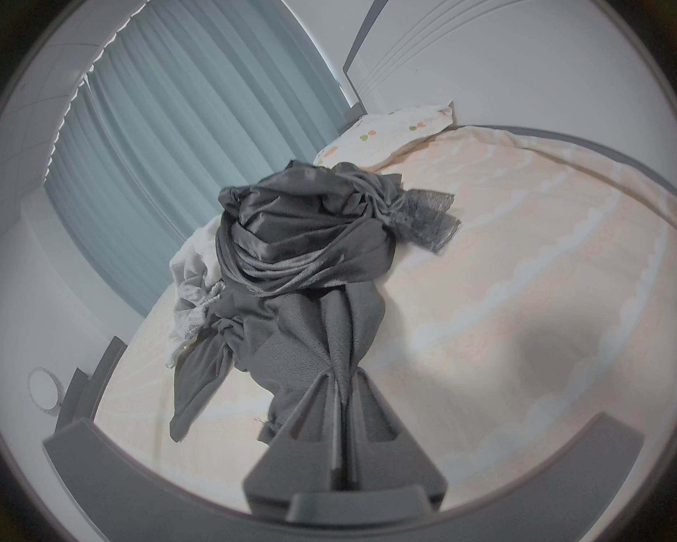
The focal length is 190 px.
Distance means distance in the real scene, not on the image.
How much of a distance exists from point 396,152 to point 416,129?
8.7 cm

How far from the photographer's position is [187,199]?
3.948 feet

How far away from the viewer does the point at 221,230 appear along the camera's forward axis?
0.616 ft

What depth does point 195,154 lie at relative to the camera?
102.8 cm

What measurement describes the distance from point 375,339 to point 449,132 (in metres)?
0.513

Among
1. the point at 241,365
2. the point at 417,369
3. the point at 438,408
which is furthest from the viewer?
the point at 241,365

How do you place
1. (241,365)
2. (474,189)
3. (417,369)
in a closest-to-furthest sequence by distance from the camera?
(417,369) → (241,365) → (474,189)

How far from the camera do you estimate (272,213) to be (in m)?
0.170

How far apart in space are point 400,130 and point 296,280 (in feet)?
1.558

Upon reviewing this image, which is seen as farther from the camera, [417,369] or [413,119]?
[413,119]

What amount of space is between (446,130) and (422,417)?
577mm

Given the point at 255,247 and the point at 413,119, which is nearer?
the point at 255,247

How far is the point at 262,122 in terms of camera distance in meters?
1.024

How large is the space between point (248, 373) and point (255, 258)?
0.118 m

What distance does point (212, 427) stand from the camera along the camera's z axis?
5.13 inches

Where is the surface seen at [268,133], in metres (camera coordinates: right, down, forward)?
(-0.491, -0.961, 1.079)

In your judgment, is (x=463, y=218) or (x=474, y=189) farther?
(x=474, y=189)

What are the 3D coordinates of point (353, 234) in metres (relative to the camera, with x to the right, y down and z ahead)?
(0.012, -0.029, 0.150)

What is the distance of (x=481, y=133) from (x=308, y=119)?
1.243 meters

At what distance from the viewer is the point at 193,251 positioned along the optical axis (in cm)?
24.9

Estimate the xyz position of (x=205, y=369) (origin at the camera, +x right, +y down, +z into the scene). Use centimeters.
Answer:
(-16.8, 12.4, 18.7)

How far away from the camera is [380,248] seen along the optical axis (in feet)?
0.535

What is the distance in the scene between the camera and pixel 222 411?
14.2cm
